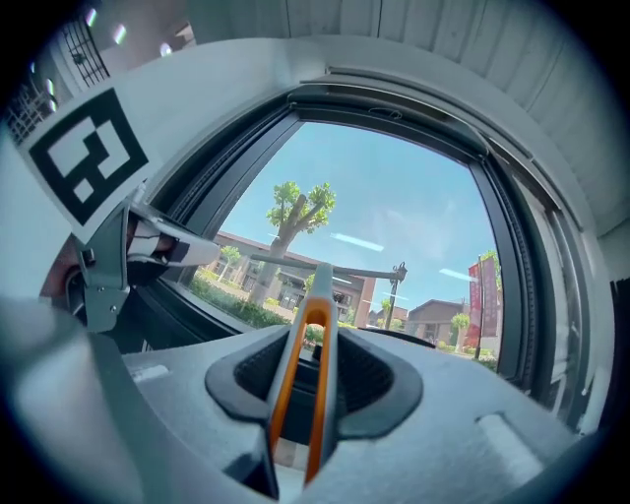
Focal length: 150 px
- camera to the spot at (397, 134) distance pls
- 44.1 cm
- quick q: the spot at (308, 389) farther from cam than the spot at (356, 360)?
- yep
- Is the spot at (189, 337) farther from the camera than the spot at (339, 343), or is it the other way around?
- the spot at (189, 337)
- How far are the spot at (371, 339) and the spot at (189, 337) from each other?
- 21.9 cm
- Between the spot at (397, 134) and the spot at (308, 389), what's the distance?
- 75.0 cm
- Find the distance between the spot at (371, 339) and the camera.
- 7.3 cm
